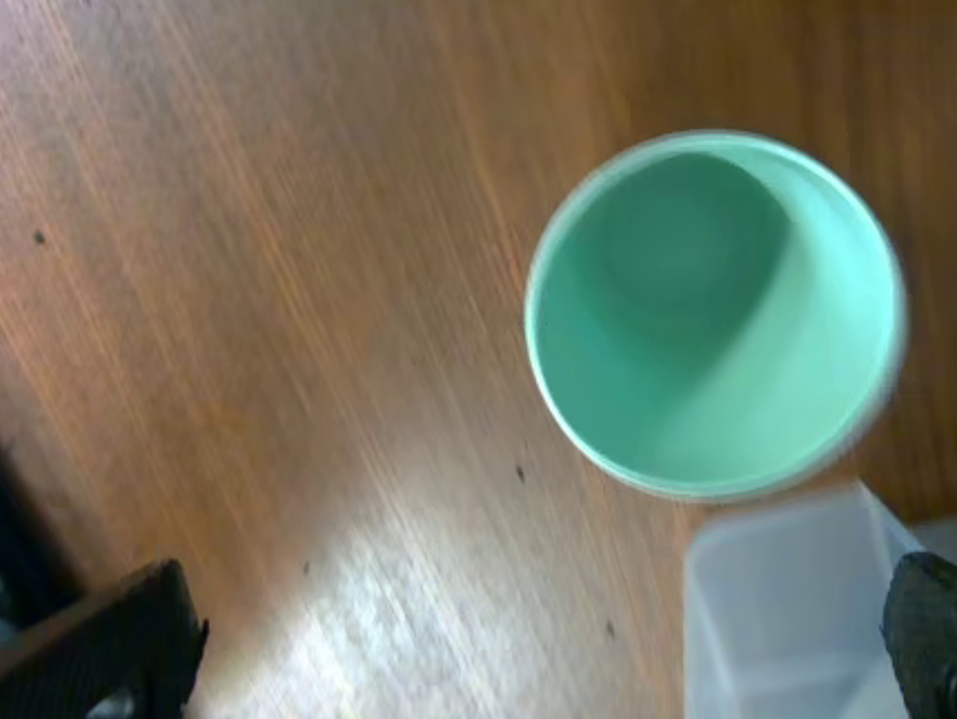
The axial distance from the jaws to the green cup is fourteen centimetres.
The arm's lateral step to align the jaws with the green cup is five centimetres right.
